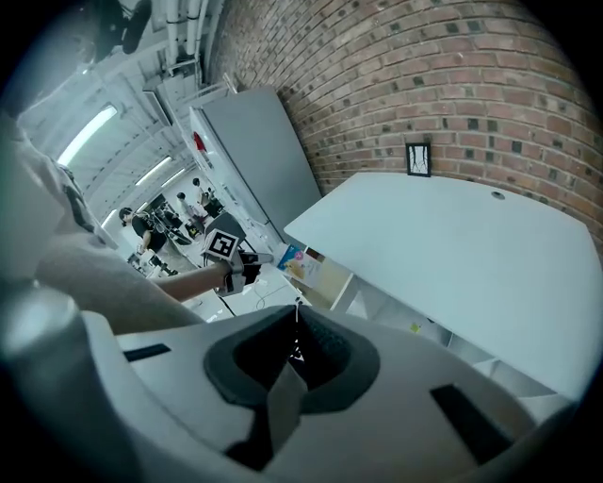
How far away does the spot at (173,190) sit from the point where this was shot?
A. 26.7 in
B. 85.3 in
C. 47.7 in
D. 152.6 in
D. 152.6 in
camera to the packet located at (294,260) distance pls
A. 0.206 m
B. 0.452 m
B. 0.452 m
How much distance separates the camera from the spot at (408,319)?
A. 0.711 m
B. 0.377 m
A. 0.711 m
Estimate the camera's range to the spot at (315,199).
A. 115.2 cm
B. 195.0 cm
A. 115.2 cm
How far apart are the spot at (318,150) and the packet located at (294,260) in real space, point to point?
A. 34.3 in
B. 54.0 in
A. 34.3 in
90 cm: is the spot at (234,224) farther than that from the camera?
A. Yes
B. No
A. Yes
